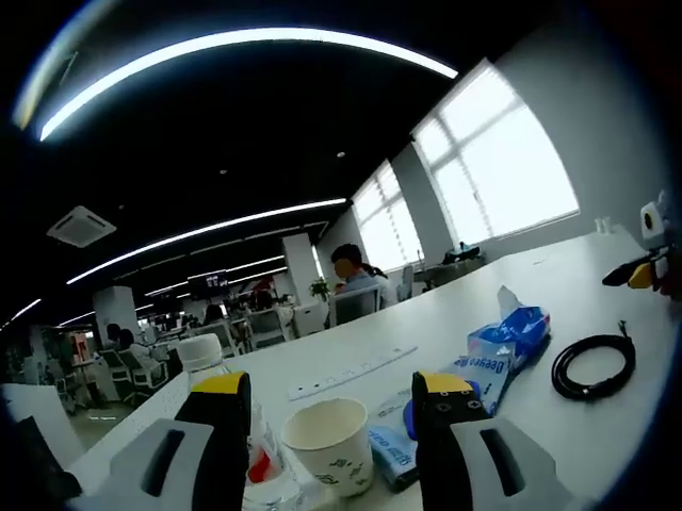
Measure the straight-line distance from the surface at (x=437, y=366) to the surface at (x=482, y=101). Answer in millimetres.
2666 millimetres
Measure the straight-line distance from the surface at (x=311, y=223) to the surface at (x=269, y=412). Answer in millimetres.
5265 millimetres
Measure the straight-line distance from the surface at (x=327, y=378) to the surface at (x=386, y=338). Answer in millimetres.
216 millimetres
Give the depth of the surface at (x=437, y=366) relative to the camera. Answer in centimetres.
32.8 centimetres
